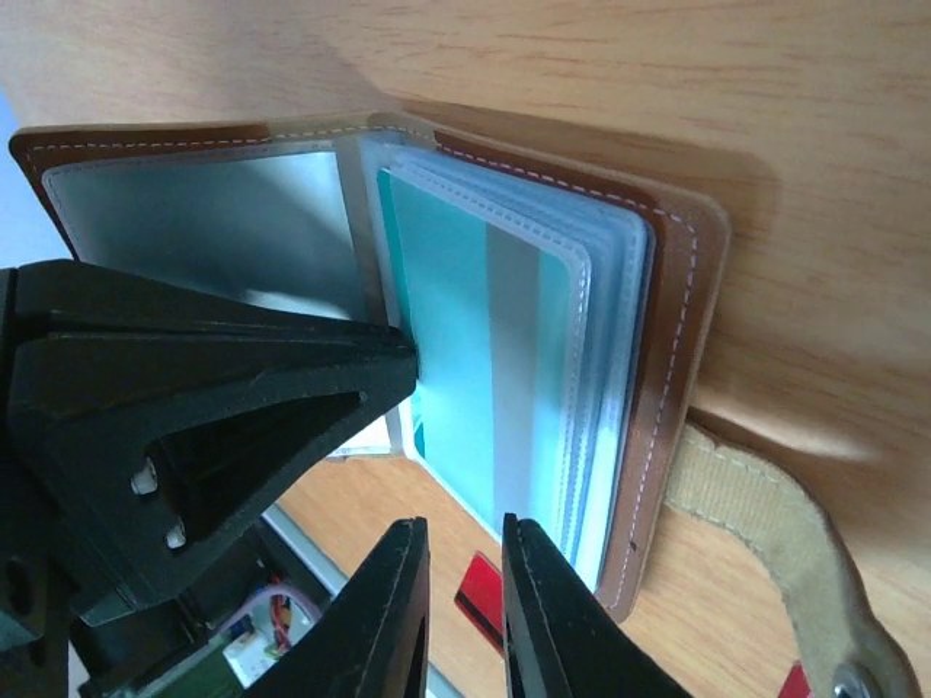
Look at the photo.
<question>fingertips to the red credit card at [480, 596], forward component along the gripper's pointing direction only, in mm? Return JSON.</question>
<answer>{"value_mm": 76}</answer>
